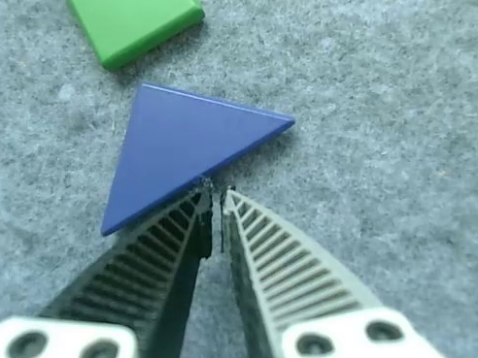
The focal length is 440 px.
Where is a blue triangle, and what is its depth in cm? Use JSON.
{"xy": [183, 135], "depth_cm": 12.7}
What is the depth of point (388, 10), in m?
0.135
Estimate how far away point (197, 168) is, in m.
0.126
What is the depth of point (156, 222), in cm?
10.7
